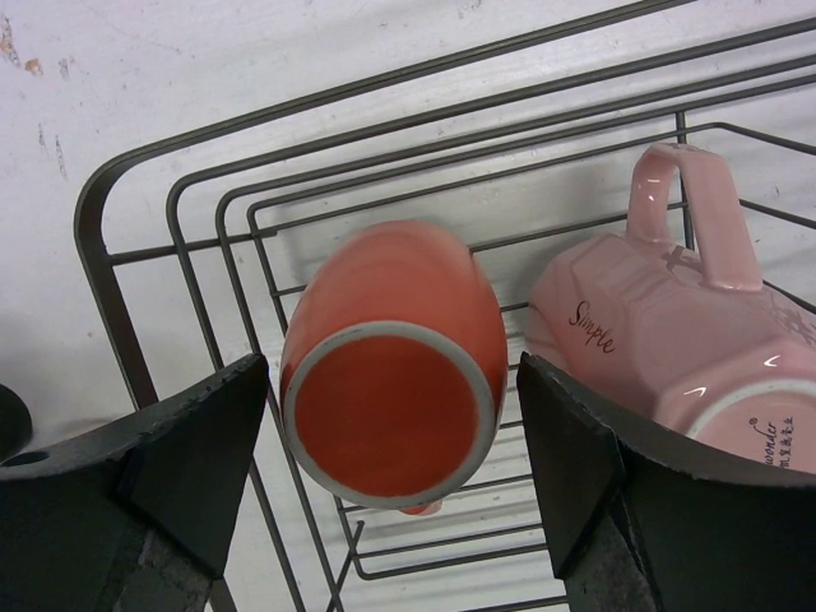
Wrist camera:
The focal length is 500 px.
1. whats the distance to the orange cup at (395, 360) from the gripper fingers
2.1 cm
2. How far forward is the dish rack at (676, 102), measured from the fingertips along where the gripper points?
14.5 cm
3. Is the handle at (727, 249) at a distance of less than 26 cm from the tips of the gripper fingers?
yes
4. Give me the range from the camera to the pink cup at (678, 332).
13.5 cm
